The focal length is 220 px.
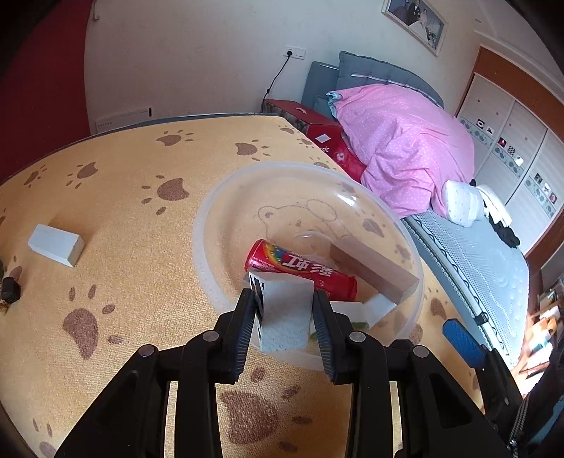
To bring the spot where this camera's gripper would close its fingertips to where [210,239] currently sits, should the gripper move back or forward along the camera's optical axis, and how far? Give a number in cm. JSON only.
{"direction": "forward", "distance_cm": 4.7}

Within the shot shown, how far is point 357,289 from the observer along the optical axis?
16.8cm

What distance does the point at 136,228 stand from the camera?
0.18 metres

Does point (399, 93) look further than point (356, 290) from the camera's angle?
Yes

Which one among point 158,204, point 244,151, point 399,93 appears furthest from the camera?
point 399,93

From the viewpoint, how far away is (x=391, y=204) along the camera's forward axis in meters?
1.00

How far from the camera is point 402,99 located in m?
1.04

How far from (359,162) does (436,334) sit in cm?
117.7

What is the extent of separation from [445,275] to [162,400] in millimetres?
1137

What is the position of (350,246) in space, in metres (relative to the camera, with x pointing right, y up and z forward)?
(0.066, -0.007, 0.206)

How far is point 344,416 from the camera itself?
0.395 ft

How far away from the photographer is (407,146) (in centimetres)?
87.7

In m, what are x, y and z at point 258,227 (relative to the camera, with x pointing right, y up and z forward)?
(-0.025, 0.012, 0.220)

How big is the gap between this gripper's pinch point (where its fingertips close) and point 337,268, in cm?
9.6

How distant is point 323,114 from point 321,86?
0.839 feet

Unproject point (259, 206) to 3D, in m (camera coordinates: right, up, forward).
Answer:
(-0.025, 0.037, 0.241)

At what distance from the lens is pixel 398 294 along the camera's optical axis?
149 millimetres

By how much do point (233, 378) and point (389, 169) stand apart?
115.0 cm

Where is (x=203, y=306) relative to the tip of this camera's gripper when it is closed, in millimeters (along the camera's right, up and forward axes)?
(-61, -18, 25)

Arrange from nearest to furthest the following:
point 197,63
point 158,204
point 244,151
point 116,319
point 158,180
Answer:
point 116,319 → point 158,204 → point 158,180 → point 244,151 → point 197,63

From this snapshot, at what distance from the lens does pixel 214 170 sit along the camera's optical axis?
0.871 ft

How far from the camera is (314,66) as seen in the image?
3.966 feet

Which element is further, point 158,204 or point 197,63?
point 197,63

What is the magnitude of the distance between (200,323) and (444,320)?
0.27m

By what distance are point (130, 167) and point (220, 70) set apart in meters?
1.29

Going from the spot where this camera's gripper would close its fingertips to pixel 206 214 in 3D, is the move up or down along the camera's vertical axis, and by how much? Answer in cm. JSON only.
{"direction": "up", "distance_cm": 5.5}
